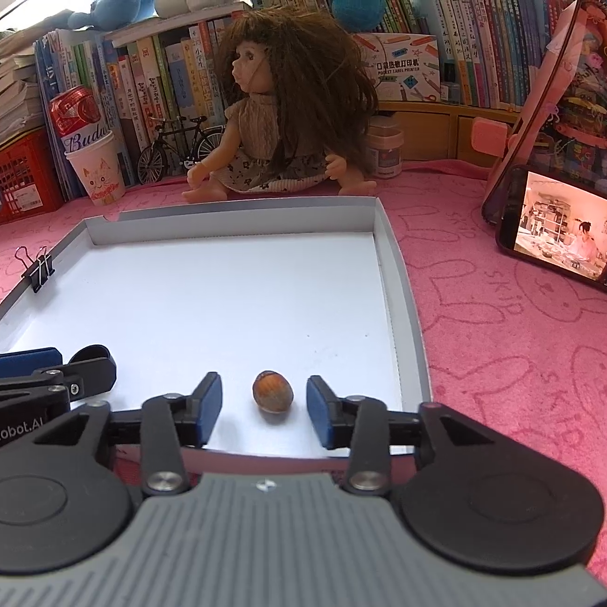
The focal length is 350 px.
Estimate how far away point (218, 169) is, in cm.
38.6
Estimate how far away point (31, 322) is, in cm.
25.4
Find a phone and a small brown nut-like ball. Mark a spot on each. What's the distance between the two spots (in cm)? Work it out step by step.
Phone: pixel (561, 226), depth ~ 21.5 cm
Small brown nut-like ball: pixel (272, 392), depth ~ 16.8 cm
Difference in the image plane ~ 27.1 cm
Depth difference = 21.5 - 16.8 = 4.7 cm
Total distance = sqrt(difference in the image plane**2 + depth difference**2) = sqrt(27.1**2 + 4.7**2) = 27.5 cm
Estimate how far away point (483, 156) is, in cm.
38.2
